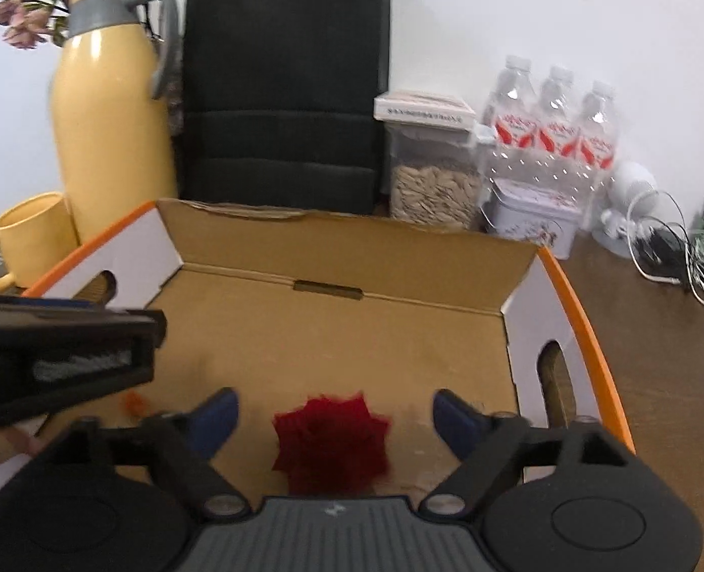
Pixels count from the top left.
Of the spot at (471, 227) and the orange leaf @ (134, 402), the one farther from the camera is the spot at (471, 227).
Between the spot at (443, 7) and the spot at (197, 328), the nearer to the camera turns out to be the spot at (197, 328).
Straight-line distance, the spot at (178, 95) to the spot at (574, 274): 528 mm.
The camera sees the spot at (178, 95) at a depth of 403 mm.
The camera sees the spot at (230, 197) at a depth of 463 mm.
